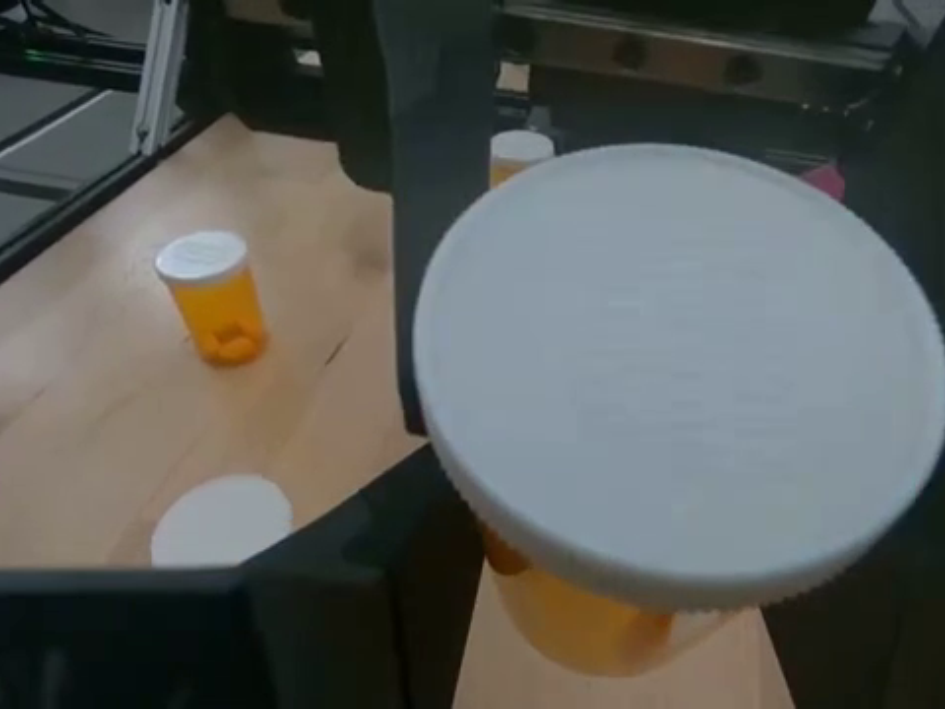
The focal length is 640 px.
> Quick question, how long is the pill bottle near [201, 262]? No need to be exact. Reply in plain English.
Roughly 3 inches at its longest.
> Who's farther from the camera here, the white cap near [684, 353] or the pill bottle near [201, 262]? Reply in plain English.
I think the pill bottle.
